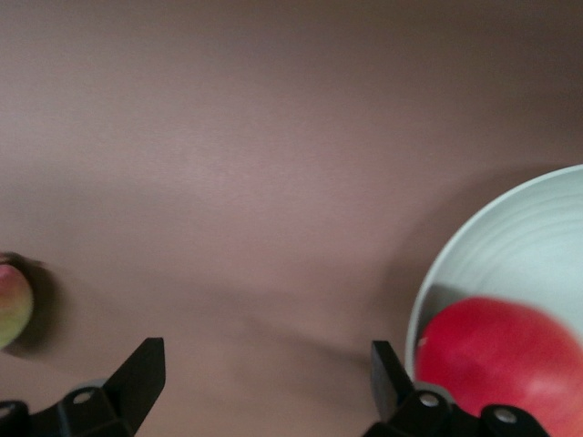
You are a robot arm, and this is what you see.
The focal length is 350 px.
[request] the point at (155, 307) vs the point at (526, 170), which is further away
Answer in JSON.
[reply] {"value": "point at (155, 307)"}
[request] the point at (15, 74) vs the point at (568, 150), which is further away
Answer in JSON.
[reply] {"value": "point at (15, 74)"}
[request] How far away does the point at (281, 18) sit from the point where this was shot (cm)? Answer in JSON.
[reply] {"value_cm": 24.9}
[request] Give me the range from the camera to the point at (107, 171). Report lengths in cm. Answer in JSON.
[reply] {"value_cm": 26.6}
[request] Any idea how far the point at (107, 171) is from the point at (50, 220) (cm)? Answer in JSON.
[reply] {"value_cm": 6.2}
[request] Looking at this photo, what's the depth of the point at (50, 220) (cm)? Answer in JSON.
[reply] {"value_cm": 27.3}
